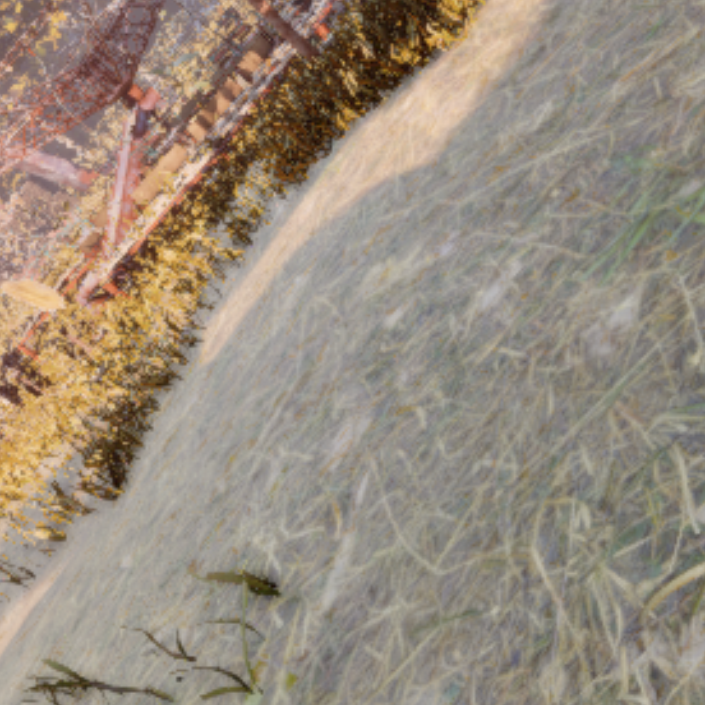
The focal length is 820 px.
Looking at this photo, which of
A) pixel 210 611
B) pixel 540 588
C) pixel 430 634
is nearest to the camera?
pixel 540 588

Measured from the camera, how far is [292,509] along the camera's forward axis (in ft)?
12.2

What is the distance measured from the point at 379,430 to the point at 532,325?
857 millimetres

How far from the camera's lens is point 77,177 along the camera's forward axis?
56006 millimetres

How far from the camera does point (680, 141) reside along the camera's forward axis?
3004mm

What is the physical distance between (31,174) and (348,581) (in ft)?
195

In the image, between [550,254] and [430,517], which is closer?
[430,517]

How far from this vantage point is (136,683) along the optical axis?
3913mm

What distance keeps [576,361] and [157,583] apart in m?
2.90

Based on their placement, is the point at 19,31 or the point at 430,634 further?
the point at 19,31

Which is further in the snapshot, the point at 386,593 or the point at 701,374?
the point at 386,593

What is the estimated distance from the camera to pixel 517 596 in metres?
2.19

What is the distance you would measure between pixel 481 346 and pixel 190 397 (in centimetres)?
429

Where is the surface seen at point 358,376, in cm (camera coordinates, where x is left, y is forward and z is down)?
(-6, 409, 12)

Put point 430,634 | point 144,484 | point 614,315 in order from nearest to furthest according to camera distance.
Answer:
point 430,634
point 614,315
point 144,484

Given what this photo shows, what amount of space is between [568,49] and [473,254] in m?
1.68

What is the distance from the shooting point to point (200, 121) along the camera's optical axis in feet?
55.9

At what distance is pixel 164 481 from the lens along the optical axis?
599 centimetres

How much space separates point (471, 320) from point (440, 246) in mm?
964

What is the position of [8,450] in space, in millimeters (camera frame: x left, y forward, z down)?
(5669, 14600, 1678)

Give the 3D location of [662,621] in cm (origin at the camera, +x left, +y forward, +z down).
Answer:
(-71, 177, 61)

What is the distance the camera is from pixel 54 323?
892 inches

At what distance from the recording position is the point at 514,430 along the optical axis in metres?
2.69
